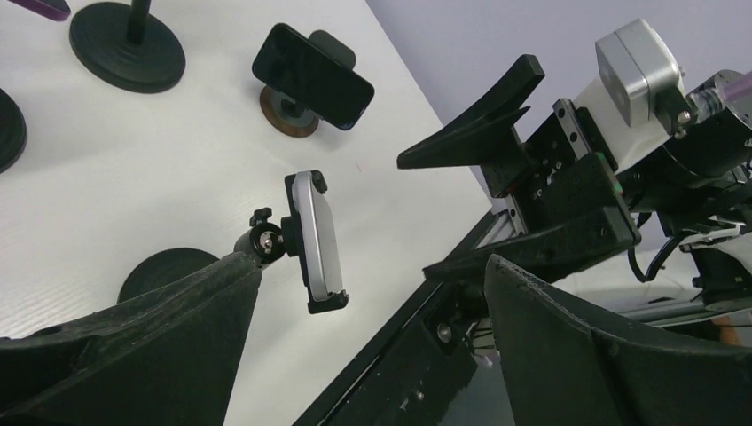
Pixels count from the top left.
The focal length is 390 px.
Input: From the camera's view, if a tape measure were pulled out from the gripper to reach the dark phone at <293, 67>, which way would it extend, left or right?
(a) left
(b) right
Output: (a) left
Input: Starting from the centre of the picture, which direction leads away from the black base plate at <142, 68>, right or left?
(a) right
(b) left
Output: (a) right
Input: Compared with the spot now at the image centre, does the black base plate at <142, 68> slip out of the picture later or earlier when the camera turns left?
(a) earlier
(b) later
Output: (b) later
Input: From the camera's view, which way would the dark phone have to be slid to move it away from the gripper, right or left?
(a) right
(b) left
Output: (b) left
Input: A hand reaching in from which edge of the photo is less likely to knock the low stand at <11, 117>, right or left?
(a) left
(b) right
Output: (b) right
